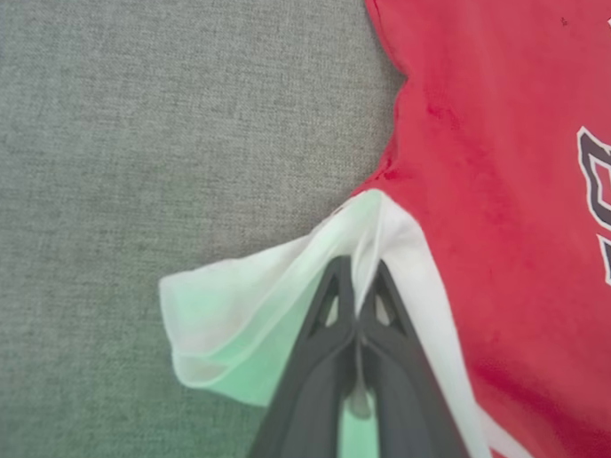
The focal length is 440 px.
[request] Which is closer to the camera if you compare the spot at x=116, y=36 and the spot at x=67, y=244?
[reply] the spot at x=67, y=244
[request] Which is farther out, the spot at x=548, y=65 or the spot at x=519, y=206?
[reply] the spot at x=548, y=65
[request] The spot at x=116, y=36 is how far from the spot at x=264, y=174? No need to be exact. Write numbers in words.
[reply] three inches
[request] Please determine how far apart the spot at x=67, y=244 and the spot at x=519, y=206 are. No need to be exact. Write numbers in words.
[reply] six inches
[request] Camera-to-spot at x=388, y=117 range? No need to be exact. Write numbers in words.
[reply] six inches
[request] I want to know how far the spot at x=567, y=184 is from the camera. No need to be exact. Write numbers in words.
[reply] six inches
